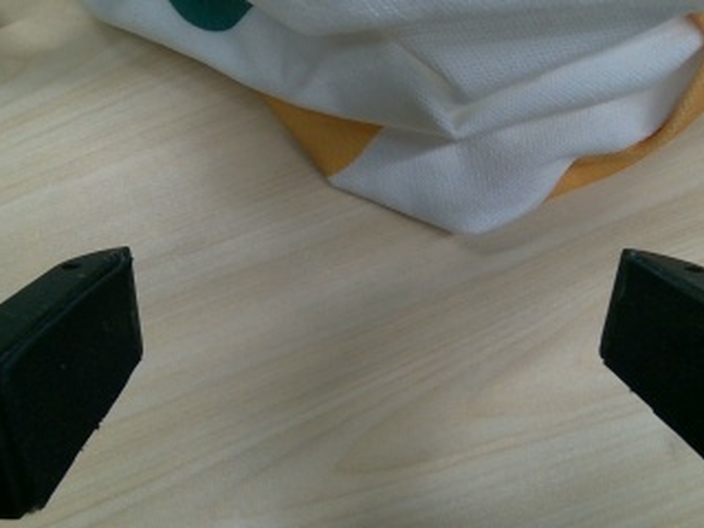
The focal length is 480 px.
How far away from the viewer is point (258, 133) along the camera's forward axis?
16.1 centimetres

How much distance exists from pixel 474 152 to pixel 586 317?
65mm

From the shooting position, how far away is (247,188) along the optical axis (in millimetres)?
158

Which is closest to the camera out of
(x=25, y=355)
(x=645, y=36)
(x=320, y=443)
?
(x=25, y=355)

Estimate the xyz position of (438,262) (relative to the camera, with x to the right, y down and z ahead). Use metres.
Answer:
(0.028, 0.000, 0.154)

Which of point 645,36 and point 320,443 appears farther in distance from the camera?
point 320,443

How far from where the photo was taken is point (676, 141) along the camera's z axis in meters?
0.162

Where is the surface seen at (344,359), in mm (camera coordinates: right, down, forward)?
(-3, 30, 149)

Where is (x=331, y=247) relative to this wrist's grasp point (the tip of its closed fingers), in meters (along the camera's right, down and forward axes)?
(-0.013, -0.007, 0.043)

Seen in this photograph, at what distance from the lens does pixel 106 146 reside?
16.0 centimetres

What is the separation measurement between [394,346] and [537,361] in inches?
1.75

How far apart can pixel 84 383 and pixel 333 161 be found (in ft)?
0.322

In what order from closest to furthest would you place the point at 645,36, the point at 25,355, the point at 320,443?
the point at 25,355 < the point at 645,36 < the point at 320,443

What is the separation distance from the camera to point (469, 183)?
0.137 meters

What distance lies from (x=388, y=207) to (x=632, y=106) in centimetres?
7.2

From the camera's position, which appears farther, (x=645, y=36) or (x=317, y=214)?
(x=317, y=214)

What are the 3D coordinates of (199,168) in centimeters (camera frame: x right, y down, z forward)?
(-5.2, -3.2, 15.9)

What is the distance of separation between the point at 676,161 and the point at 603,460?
0.100 metres

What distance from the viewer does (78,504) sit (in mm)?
141

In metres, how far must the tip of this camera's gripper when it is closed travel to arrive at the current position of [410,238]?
0.046

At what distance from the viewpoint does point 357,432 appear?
0.477ft

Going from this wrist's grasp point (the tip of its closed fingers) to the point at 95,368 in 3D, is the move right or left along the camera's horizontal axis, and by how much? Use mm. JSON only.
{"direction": "left", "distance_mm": 48}

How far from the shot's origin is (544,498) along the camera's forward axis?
0.469ft

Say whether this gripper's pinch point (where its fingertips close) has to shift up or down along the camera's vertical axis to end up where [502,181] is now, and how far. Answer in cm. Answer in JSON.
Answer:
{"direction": "up", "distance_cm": 2.5}

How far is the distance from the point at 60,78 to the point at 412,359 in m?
0.155

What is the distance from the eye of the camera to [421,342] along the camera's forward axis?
0.150 meters

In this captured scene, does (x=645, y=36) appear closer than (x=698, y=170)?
Yes
